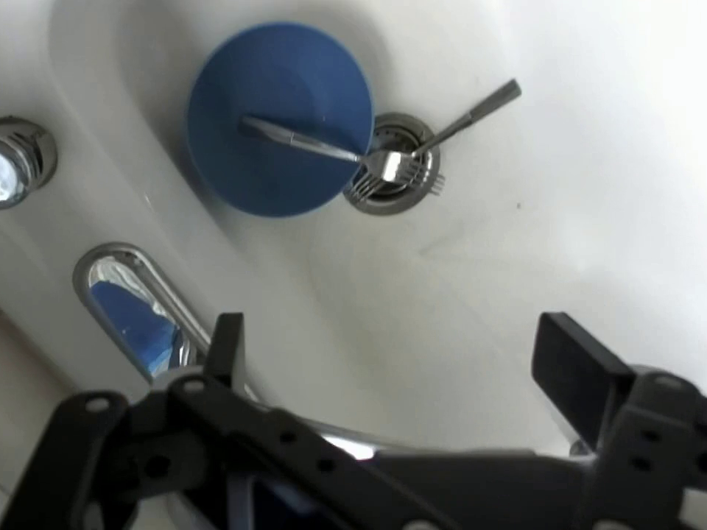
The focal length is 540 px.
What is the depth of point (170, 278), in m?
0.391
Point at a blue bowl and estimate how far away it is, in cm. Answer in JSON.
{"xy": [280, 74], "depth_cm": 52.2}
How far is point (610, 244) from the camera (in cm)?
60.1
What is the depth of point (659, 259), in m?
0.561
